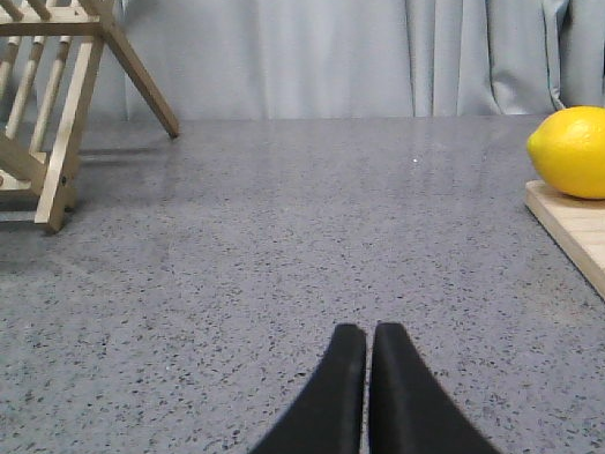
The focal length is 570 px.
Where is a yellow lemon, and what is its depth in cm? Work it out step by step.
Location: (594, 153)
Edge pixels: (592, 106), (592, 198)
Size in the image = 198 - 106 = 92 px
Real size ≈ 6.3 cm
Distance from the camera = focal length · real size / size in the image = 570 · 6.3 / 92 = 39.0 cm
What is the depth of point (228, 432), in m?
0.23
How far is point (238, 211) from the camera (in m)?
0.45
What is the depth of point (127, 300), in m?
0.32
